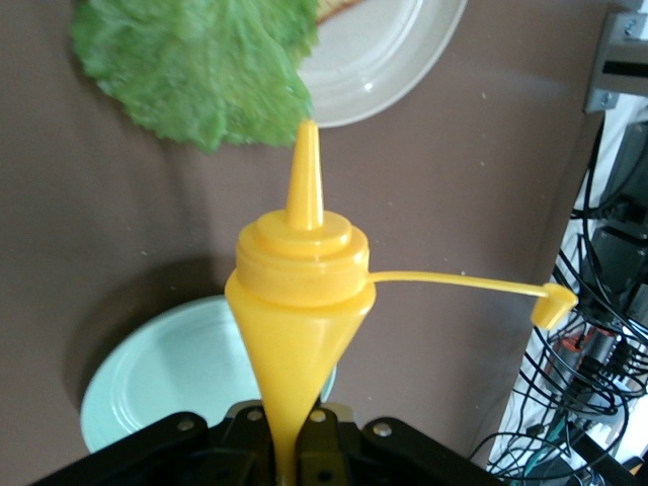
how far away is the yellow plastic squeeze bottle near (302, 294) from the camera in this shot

~11 centimeters

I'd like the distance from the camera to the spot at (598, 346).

~71 centimeters

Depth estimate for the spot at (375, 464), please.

~11 centimeters

